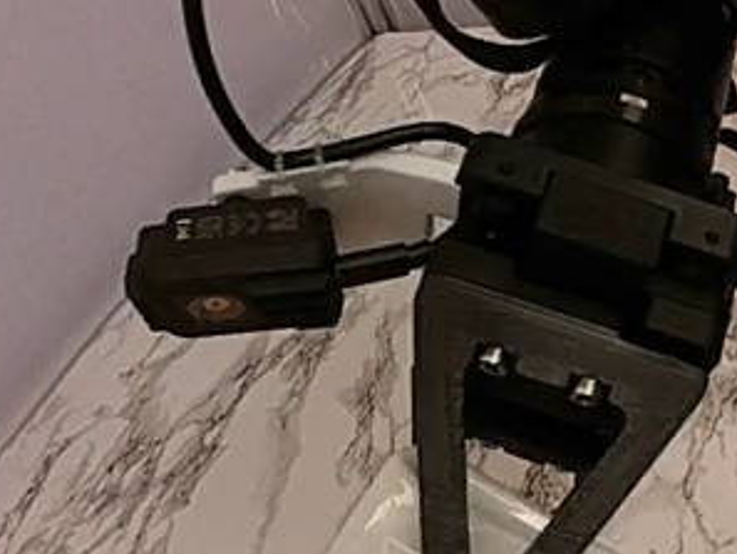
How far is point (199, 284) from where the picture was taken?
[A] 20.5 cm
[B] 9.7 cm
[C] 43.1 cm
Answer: A
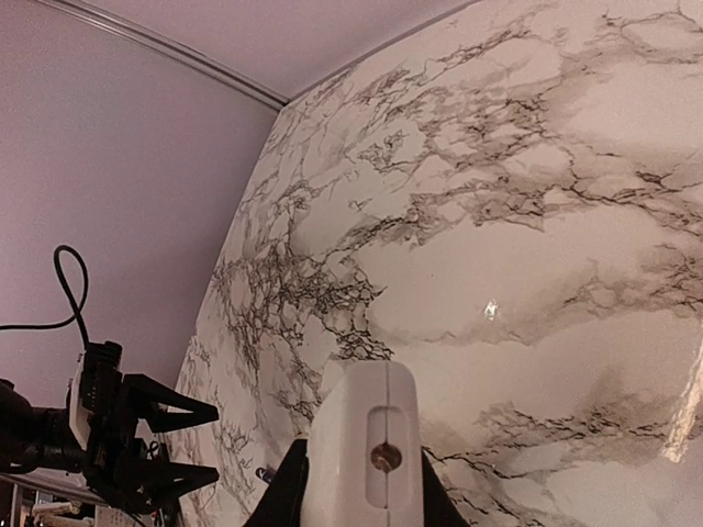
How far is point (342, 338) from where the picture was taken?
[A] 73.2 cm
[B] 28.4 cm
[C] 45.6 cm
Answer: B
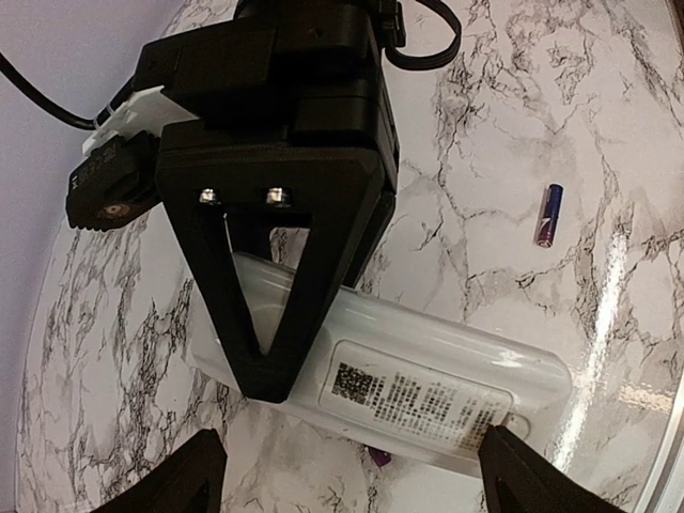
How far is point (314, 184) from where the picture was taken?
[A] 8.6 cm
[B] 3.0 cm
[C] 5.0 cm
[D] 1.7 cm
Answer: A
